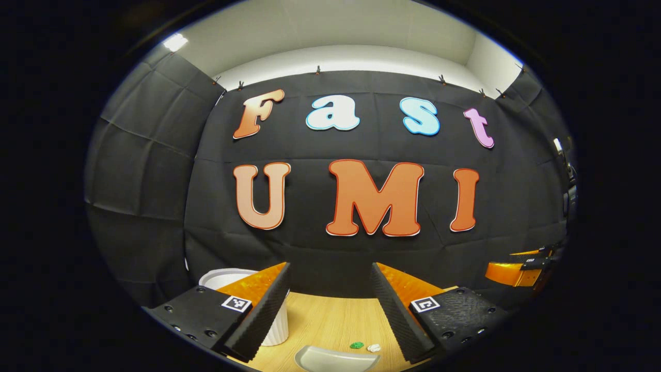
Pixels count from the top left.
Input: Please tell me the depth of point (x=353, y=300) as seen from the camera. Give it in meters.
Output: Approximately 0.514 m.
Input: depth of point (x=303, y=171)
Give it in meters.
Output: Depth: 0.568 m.
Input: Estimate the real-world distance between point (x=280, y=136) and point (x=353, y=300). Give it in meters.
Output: 0.806 m
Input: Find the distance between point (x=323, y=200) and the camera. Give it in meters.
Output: It's 0.549 m away.
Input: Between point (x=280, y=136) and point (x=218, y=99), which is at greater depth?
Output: It's point (x=218, y=99).
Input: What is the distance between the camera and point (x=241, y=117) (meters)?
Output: It's roughly 0.683 m from the lens.
